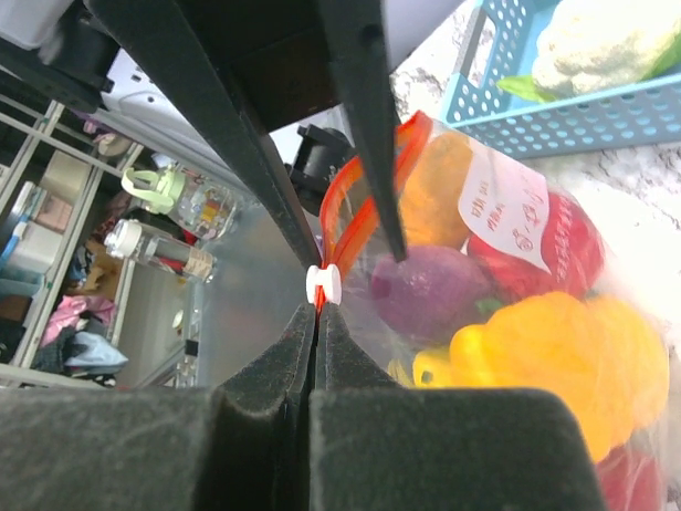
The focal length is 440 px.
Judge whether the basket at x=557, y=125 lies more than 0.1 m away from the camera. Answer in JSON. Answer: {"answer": true}
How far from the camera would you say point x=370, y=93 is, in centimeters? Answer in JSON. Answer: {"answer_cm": 14}
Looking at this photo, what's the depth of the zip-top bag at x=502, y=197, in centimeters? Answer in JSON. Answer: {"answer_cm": 25}
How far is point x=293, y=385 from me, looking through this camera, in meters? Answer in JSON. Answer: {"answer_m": 0.08}
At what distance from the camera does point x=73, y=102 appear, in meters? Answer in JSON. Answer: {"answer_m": 0.41}
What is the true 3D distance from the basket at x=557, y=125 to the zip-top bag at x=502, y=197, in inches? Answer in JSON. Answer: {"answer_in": 6}
